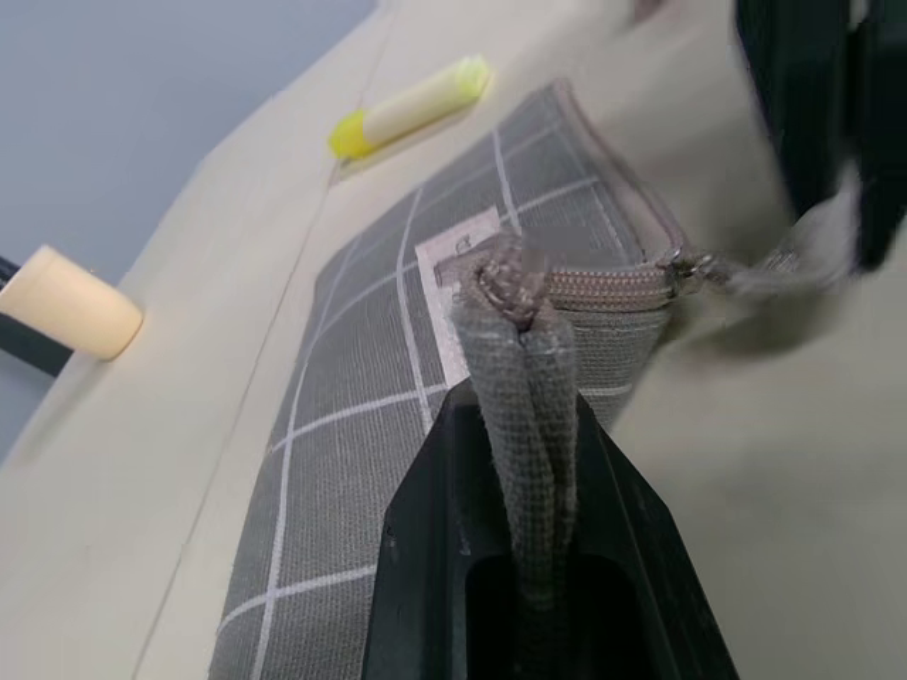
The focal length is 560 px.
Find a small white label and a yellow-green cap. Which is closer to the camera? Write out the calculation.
Small white label: at (442, 255), depth ≈ 16.3 cm
Yellow-green cap: at (347, 142), depth ≈ 33.9 cm
Compare the depths: 16.3 < 33.9
Closer: small white label
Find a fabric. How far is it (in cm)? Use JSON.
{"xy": [363, 397], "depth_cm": 14.6}
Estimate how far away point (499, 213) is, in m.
0.163
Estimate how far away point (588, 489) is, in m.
0.064
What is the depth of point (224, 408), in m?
0.261
